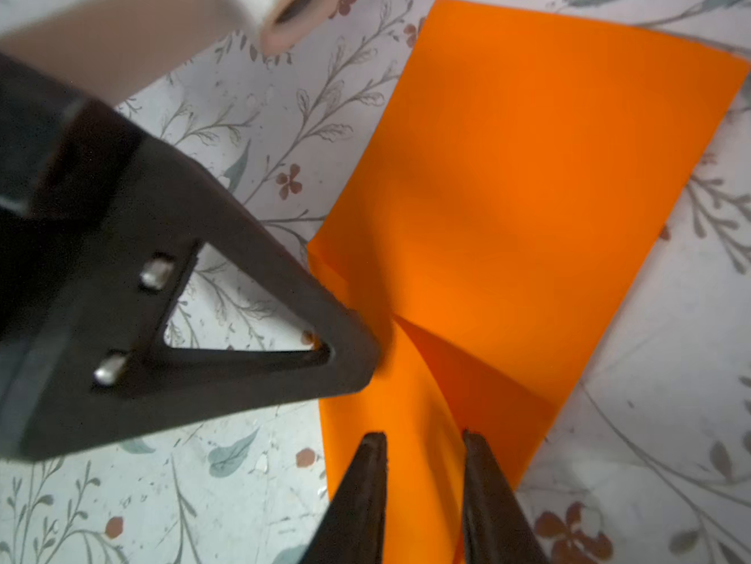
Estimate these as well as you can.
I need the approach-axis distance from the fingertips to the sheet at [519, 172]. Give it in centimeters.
5.3 cm
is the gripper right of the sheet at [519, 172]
No
